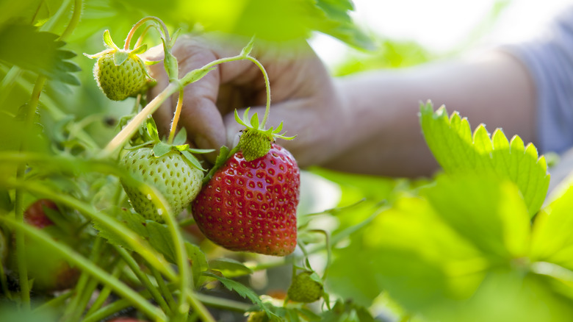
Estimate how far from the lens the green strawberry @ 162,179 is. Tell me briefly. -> Roughly 9 in.
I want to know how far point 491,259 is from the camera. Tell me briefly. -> 9 in from the camera.
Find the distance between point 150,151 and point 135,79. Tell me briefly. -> Somewhere around 1 in.
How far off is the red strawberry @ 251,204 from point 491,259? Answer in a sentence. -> They're about 3 in apart.
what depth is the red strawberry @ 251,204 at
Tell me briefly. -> Somewhere near 10 in.
